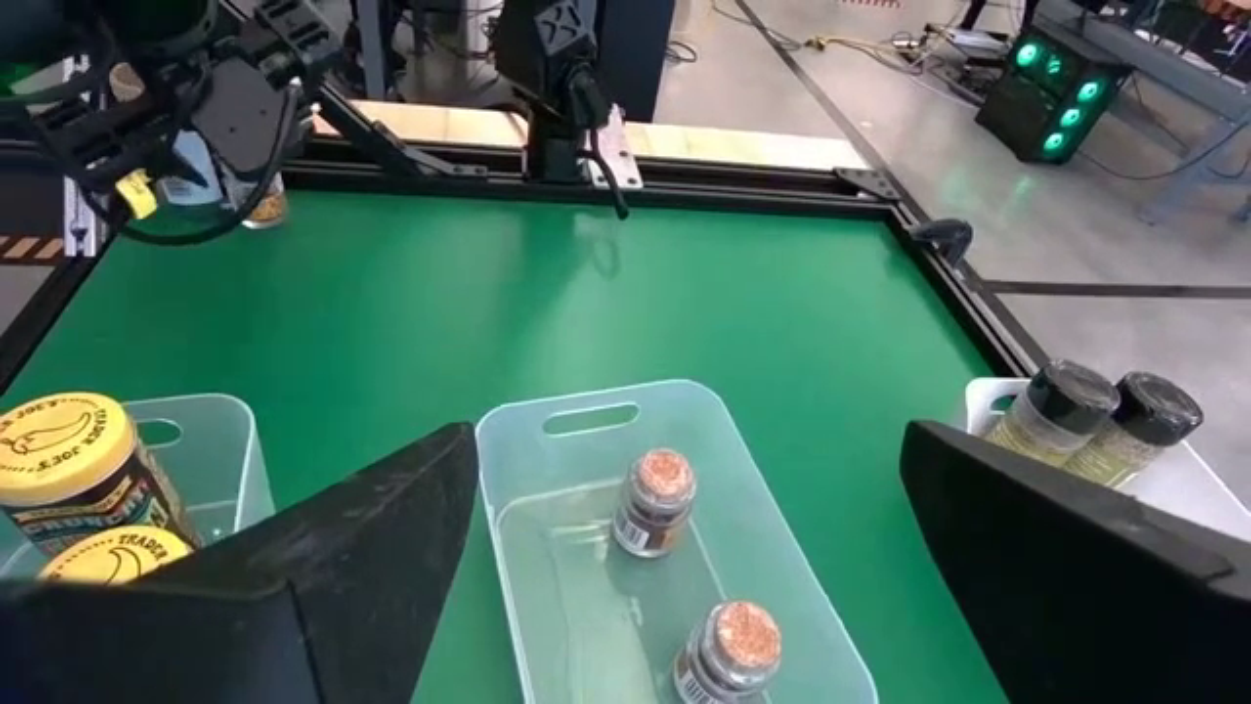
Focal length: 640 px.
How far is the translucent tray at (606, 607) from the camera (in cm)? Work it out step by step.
Physical span ≈ 16.1 cm
Edge pixels: (502, 582), (792, 538)
Apparent span = sqrt((792 - 502)^2 + (582 - 538)^2) = 293 px
Distance from the camera = focal length * physical span / apparent span = 640 * 16.1 / 293 = 35.2 cm
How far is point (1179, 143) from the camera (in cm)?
303.9
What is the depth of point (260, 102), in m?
0.369
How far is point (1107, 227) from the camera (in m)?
2.734
